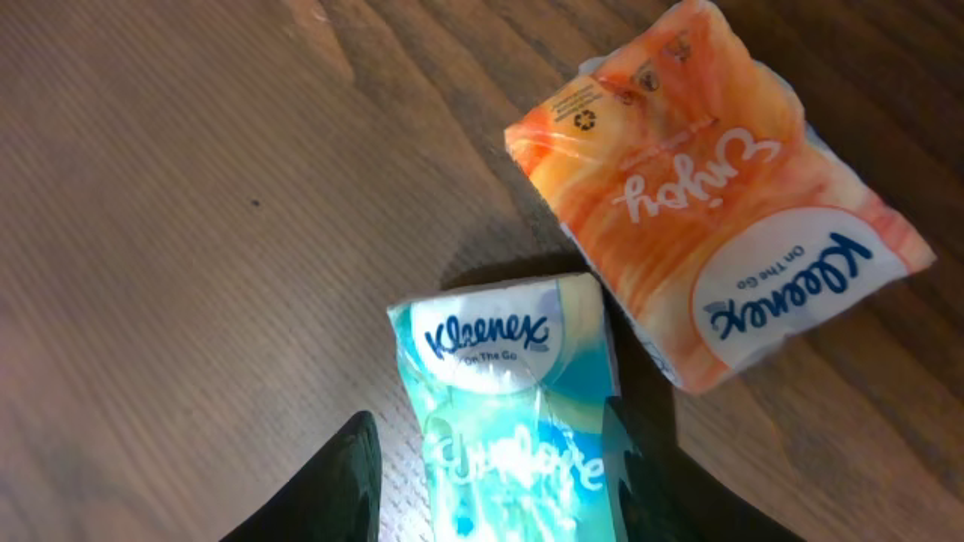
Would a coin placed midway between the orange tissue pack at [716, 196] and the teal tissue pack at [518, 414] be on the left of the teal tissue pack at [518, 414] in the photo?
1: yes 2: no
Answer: 2
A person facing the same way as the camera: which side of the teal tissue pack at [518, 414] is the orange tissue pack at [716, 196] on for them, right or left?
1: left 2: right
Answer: 2
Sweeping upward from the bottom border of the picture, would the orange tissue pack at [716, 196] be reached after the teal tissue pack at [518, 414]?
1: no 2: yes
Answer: 2
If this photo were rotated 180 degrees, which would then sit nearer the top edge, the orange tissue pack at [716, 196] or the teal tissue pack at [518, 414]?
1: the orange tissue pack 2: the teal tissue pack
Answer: 2
